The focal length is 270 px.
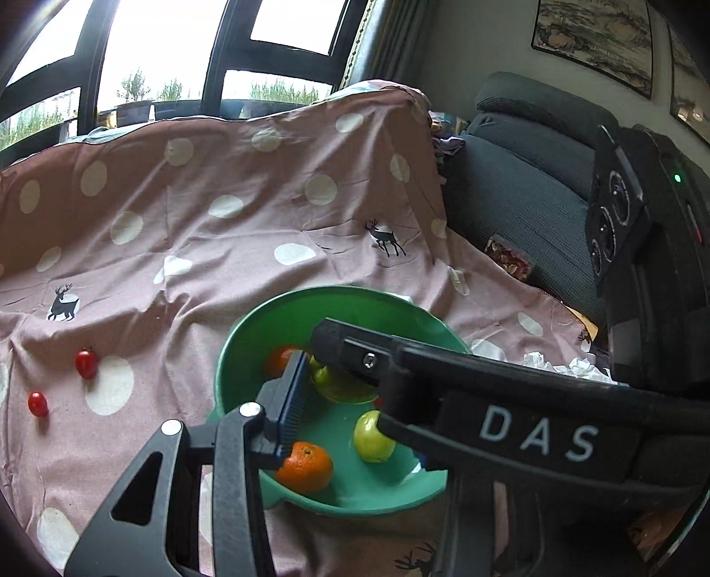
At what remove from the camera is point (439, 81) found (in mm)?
956

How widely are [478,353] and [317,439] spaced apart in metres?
0.26

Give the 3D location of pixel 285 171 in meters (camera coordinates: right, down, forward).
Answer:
(-0.149, -0.250, 0.518)

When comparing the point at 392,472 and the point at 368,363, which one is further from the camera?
the point at 392,472

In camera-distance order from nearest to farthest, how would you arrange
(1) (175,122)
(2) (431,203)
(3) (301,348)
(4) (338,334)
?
1. (4) (338,334)
2. (3) (301,348)
3. (1) (175,122)
4. (2) (431,203)

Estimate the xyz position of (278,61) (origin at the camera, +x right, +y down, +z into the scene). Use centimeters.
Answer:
(-35.1, -102.7, 86.2)

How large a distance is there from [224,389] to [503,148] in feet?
3.01

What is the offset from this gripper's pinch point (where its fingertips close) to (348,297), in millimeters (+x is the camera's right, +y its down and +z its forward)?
(-8, -28, 133)

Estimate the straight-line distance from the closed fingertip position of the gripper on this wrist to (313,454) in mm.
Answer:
90

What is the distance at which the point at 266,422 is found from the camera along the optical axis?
0.07 m

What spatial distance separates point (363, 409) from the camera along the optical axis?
0.781 ft

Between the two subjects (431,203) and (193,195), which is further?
(431,203)

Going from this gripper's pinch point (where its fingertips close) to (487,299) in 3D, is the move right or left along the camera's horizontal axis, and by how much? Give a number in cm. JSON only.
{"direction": "right", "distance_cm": 26.2}

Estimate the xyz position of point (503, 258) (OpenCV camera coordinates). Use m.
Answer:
(0.326, -0.072, 0.539)

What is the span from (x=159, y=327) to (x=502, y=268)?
623 millimetres

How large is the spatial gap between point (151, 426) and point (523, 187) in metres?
0.85

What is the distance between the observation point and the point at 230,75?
0.79 m

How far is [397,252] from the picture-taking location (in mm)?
523

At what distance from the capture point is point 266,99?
1019mm

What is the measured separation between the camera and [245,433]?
0.07 meters

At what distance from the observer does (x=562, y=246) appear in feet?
1.65

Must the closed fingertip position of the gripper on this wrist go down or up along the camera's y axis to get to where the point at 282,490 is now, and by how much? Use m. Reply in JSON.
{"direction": "down", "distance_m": 0.065}

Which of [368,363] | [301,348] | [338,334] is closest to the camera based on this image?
[368,363]

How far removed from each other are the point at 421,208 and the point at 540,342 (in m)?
0.39

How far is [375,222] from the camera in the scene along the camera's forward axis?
0.55m

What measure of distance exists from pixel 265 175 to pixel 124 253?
316 mm

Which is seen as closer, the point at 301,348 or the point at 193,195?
the point at 301,348
